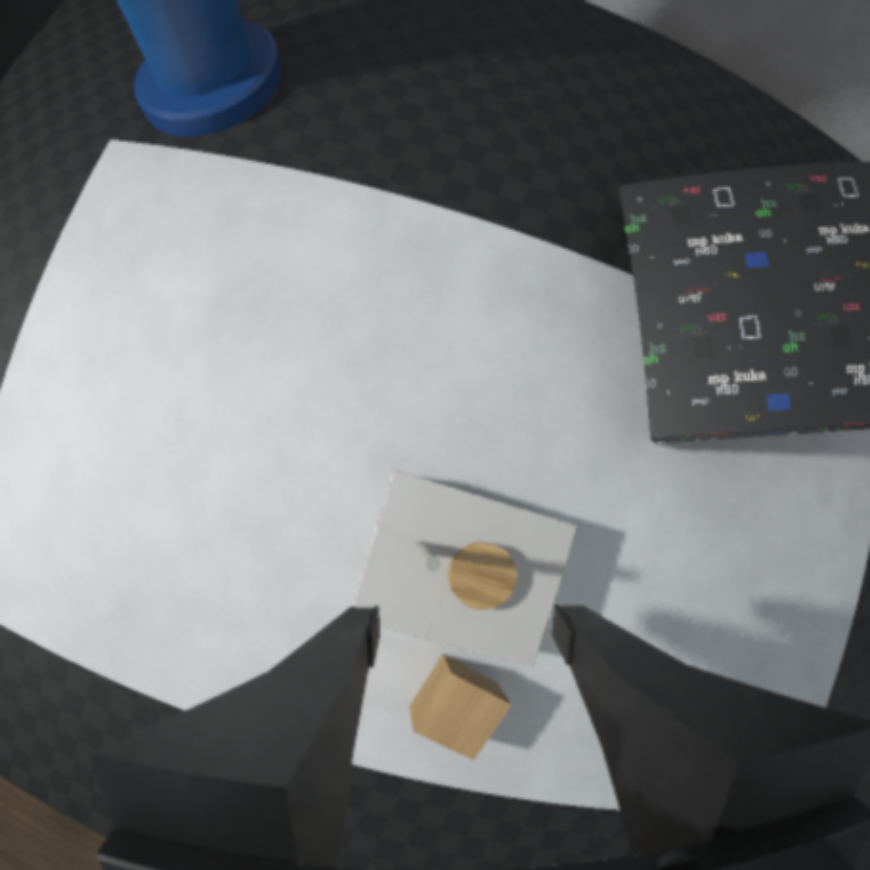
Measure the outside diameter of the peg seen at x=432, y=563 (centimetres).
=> 0.5
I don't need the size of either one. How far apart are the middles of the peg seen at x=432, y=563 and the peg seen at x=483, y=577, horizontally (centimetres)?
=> 2.9
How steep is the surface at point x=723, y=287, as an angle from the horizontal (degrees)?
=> 32
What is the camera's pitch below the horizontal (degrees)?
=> 81
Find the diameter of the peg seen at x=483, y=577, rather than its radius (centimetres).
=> 2.8
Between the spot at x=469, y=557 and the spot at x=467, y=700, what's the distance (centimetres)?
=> 6.6
